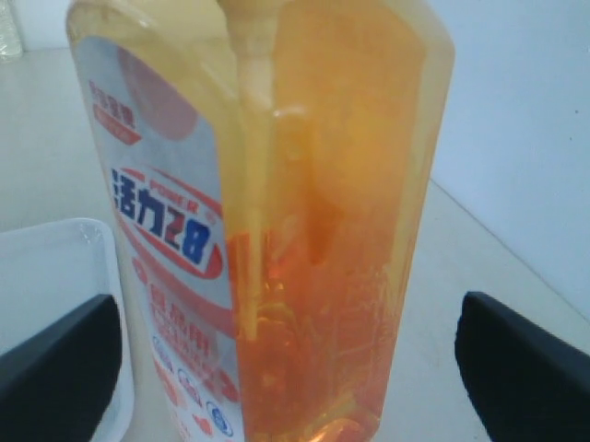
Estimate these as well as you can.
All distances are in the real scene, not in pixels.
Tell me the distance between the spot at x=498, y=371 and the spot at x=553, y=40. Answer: 251mm.
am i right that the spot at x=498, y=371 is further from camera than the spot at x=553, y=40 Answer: No.
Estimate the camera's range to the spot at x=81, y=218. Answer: 350mm.
